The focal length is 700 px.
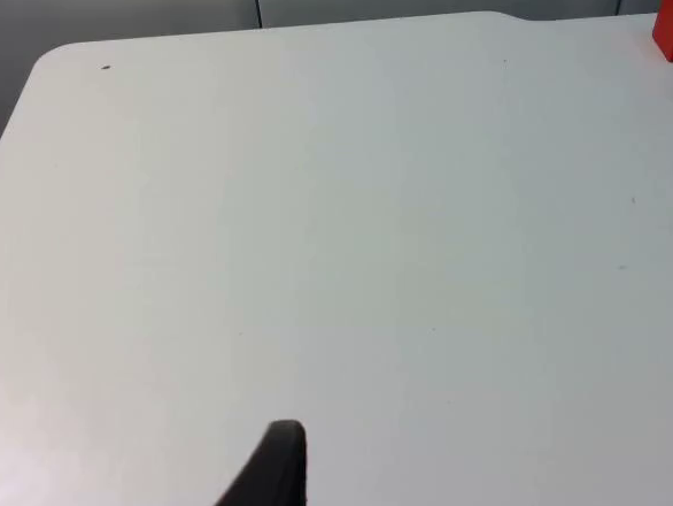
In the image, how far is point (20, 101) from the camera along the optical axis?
719 millimetres

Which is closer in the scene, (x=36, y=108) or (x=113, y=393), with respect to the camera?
(x=113, y=393)

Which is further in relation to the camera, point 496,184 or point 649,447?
point 496,184

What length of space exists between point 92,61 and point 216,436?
488mm

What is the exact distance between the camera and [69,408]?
1.535ft

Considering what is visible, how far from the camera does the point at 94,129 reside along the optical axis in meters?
0.680

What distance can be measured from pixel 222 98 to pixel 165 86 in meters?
0.065

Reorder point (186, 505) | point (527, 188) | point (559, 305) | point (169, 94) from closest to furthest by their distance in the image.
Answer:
1. point (186, 505)
2. point (559, 305)
3. point (527, 188)
4. point (169, 94)

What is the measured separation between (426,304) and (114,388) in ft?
0.730

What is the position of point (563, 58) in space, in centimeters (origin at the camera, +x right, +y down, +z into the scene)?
(22.3, -19.1, 70.1)

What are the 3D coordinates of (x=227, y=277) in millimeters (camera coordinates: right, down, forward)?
(-83, 19, 536)

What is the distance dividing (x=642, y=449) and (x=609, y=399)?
0.036 m

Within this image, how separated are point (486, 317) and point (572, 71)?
31.7 cm

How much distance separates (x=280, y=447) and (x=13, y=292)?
1.641ft

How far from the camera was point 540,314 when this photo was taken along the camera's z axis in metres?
0.490

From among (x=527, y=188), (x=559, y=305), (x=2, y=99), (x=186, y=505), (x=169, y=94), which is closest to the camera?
(x=186, y=505)

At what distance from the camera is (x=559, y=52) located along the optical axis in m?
0.710

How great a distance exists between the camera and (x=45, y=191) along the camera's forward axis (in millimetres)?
622

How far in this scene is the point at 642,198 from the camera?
1.836ft

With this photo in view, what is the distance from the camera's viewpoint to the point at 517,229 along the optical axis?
1.794 feet

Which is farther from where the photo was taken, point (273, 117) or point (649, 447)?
point (273, 117)

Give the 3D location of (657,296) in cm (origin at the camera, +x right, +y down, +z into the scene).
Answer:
(22.4, 3.0, 49.4)

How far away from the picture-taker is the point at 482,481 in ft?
1.354
